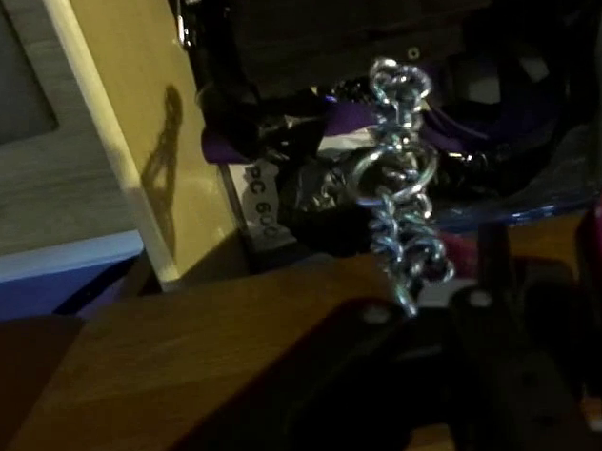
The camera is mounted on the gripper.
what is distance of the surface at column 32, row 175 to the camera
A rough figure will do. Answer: 147 centimeters
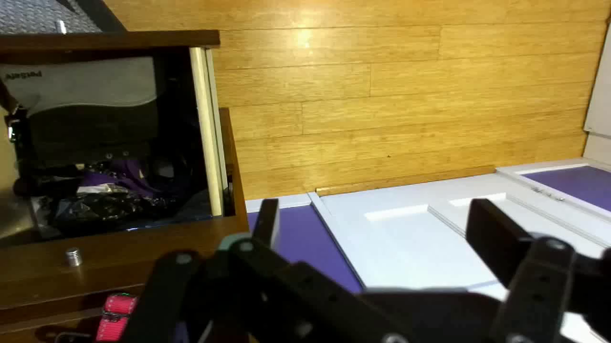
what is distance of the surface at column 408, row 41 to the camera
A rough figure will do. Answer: 146 centimeters
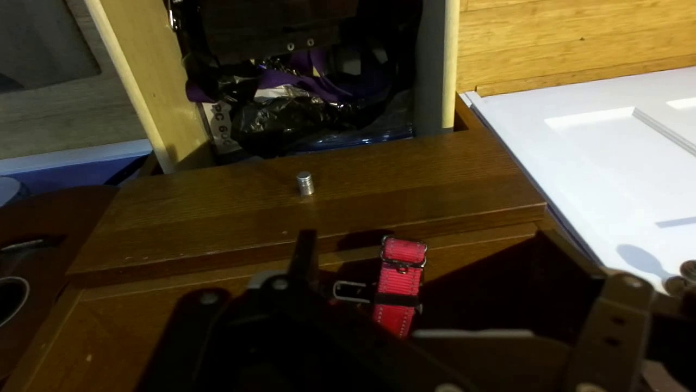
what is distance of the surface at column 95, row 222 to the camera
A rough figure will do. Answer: 74 centimeters
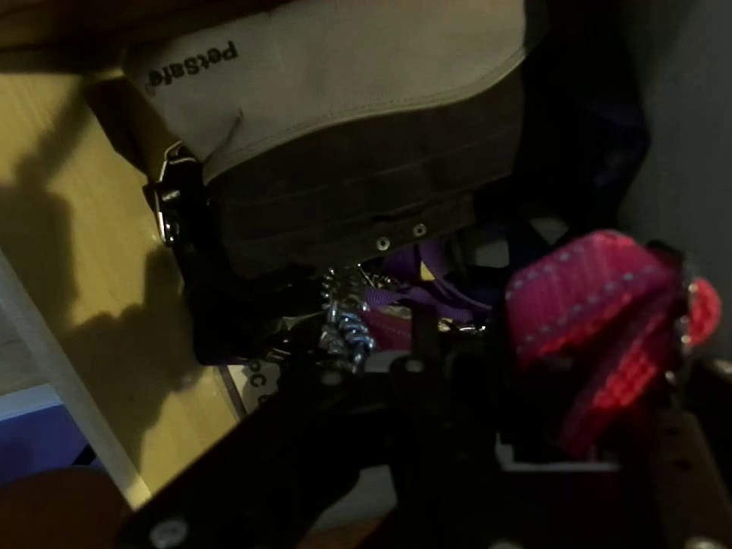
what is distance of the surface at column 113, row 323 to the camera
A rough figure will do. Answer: 26 centimeters
